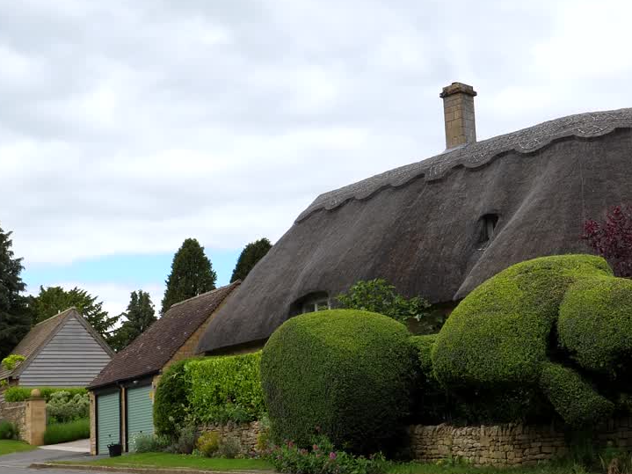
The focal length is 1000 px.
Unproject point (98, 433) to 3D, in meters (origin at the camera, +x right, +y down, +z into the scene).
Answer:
(-7.39, 6.66, 34.03)

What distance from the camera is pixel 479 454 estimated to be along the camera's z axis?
17.3 meters

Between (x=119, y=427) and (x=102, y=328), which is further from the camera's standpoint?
(x=102, y=328)

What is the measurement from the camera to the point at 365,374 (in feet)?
60.2

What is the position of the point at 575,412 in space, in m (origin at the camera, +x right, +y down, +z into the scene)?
(3.91, 2.64, 14.85)

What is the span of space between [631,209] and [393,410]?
676cm

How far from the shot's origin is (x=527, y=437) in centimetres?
1668

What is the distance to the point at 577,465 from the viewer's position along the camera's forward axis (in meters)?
15.5

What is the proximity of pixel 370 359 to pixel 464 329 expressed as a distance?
2727mm

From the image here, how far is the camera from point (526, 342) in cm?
1549

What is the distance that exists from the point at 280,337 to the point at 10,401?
81.5 ft

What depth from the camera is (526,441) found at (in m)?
16.7

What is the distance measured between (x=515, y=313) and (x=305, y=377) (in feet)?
16.2

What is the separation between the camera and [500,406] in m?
16.4

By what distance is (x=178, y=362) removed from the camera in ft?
92.2

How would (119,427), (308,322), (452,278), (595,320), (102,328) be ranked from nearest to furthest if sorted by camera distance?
(595,320)
(308,322)
(452,278)
(119,427)
(102,328)

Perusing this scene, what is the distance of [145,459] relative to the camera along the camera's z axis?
82.8ft

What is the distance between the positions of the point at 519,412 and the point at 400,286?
899 cm

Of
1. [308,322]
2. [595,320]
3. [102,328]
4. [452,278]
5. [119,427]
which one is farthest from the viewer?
[102,328]

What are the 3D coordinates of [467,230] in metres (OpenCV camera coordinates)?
(3.84, -0.16, 25.19)

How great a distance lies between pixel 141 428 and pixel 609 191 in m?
16.6

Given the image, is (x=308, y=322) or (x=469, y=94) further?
(x=469, y=94)

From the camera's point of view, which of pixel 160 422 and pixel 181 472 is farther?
pixel 160 422
